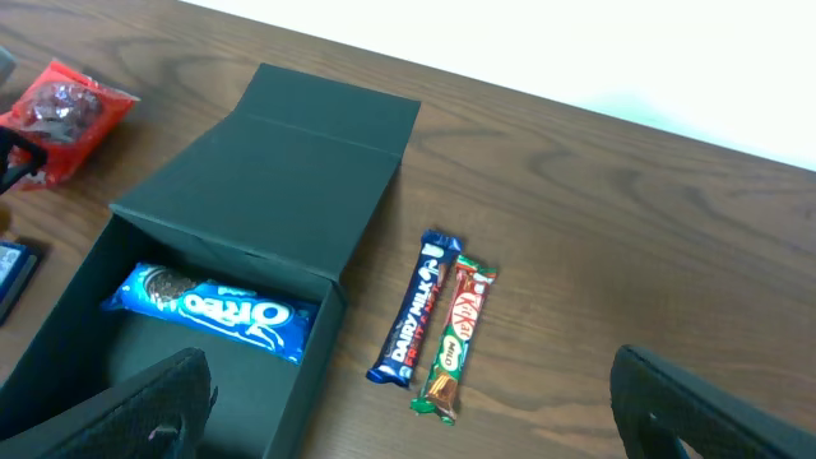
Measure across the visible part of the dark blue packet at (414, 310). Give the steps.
True size ≈ 14.1 cm
Endpoints: (387, 381), (443, 235)
Size in pixels = √((443 − 387)² + (381 − 235)²) = 156 px
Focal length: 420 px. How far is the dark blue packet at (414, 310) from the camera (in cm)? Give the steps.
Depth = focal length × true size ÷ size in pixels = 420 × 14.1 ÷ 156 = 38.0 cm
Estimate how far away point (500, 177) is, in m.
0.44
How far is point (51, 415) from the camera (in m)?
0.33
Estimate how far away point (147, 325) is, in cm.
37.5
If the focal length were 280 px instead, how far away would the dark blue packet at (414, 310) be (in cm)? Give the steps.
Depth = focal length × true size ÷ size in pixels = 280 × 14.1 ÷ 156 = 25.3 cm
